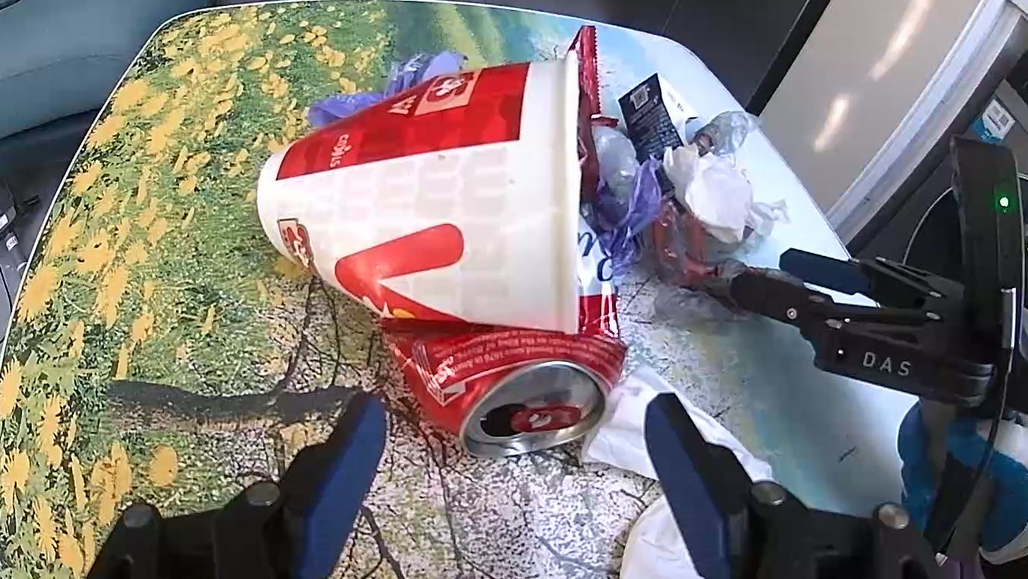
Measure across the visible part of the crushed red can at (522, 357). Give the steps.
Real size ≈ 7.6 cm
Edge pixels: (422, 409), (616, 310)
Size in the image = √((616 - 422)² + (409 - 310)²) = 218 px
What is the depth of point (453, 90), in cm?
15.0
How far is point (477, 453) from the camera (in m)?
0.15
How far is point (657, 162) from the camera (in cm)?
22.5
